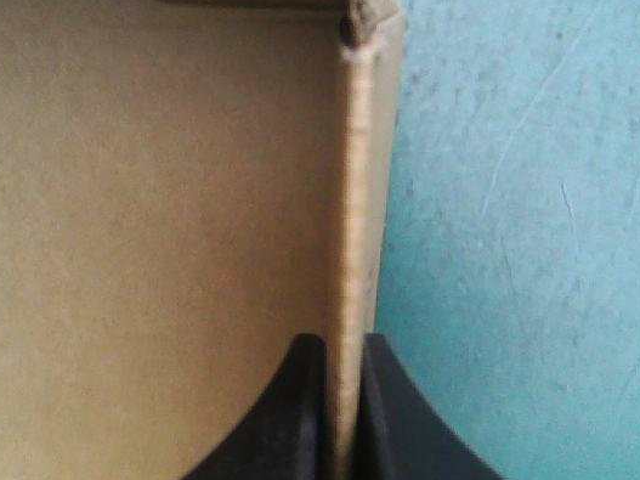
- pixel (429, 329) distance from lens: 214 millimetres
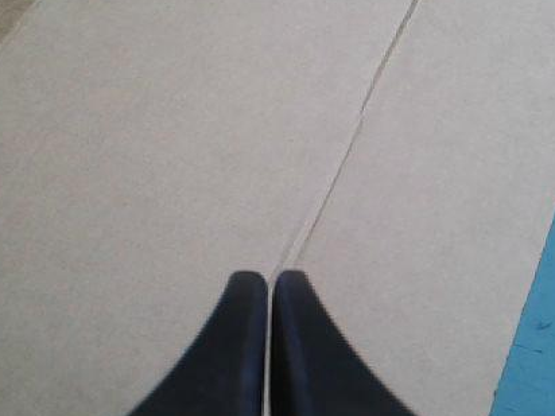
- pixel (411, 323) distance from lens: 294 millimetres
